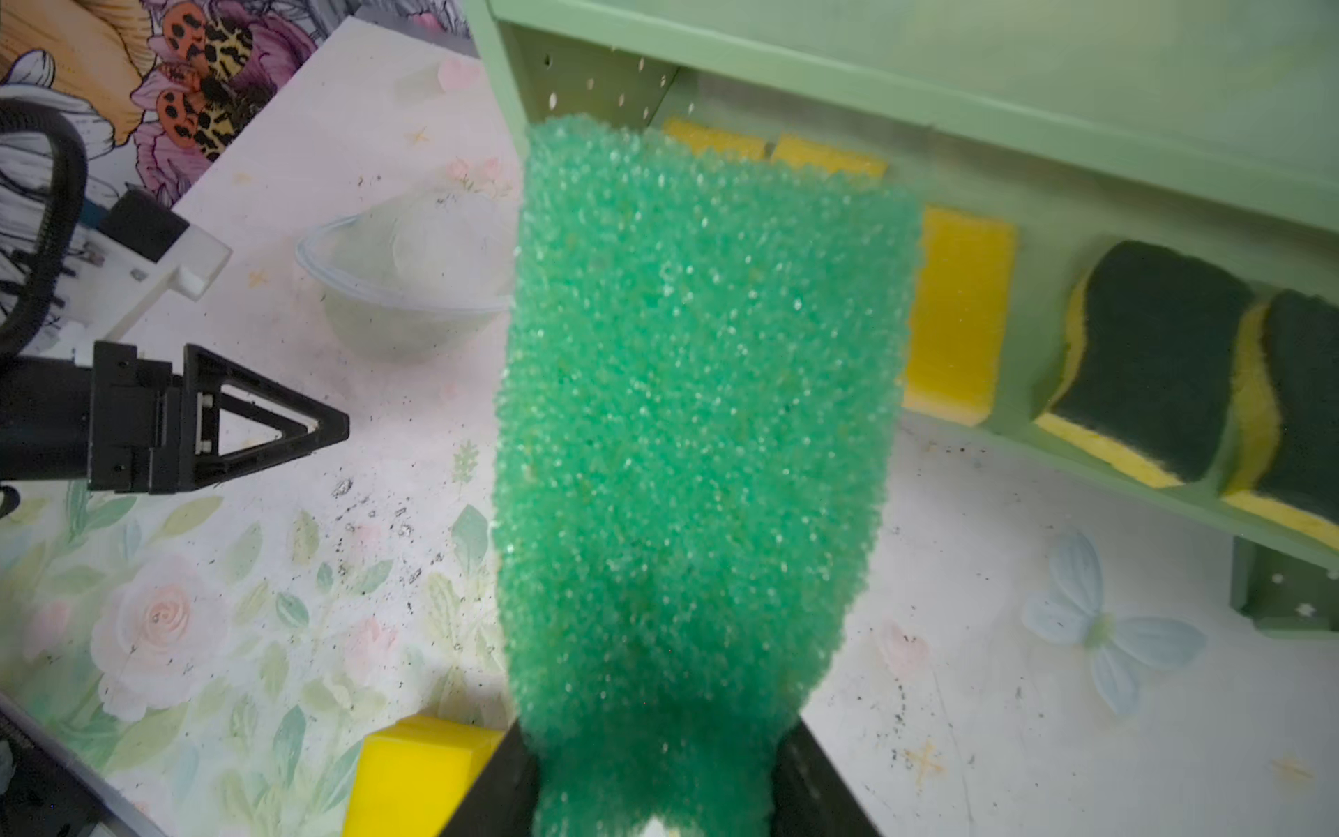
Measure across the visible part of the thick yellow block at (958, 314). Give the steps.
True size ~ 11.4 cm
Endpoints: (945, 419), (971, 216)
Apparent size = sqrt((971 - 945)**2 + (419 - 216)**2) = 205 px
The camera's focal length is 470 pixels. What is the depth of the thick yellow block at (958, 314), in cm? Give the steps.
Depth = focal length * true size / apparent size = 470 * 11.4 / 205 = 26.1 cm
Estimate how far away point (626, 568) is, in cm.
7.1
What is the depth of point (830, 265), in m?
0.07
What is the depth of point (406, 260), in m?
0.47
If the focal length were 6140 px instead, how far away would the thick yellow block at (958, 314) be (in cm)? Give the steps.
Depth = focal length * true size / apparent size = 6140 * 11.4 / 205 = 341.4 cm
